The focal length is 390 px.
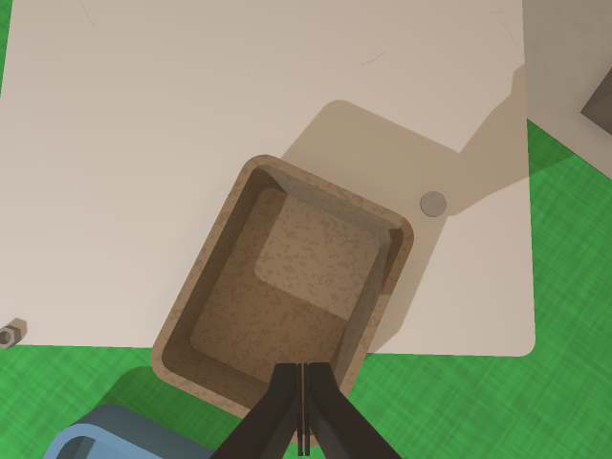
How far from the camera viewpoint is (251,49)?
0.959ft

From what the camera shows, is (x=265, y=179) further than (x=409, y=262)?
No

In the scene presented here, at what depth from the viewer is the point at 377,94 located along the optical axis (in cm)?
29.2

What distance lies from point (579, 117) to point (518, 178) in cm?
111.0

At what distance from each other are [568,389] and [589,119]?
3.816ft

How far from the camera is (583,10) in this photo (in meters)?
1.181

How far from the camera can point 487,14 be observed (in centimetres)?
30.2

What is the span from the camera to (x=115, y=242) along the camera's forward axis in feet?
0.892

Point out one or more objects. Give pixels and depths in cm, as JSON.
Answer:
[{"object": "bin", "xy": [281, 287], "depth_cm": 26.9}, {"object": "nut", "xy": [13, 337], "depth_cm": 25.6}, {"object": "coin", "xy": [433, 204], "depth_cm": 28.1}]

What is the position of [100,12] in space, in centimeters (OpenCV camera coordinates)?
(-15.5, -16.3, 29.2)

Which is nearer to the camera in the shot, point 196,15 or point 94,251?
point 94,251

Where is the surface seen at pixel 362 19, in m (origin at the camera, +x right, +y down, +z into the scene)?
(0.044, -0.162, 0.298)

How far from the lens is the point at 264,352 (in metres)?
0.264

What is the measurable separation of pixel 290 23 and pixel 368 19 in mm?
61

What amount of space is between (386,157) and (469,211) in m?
0.072

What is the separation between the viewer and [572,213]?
11.30 inches

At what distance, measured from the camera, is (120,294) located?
26.8 centimetres
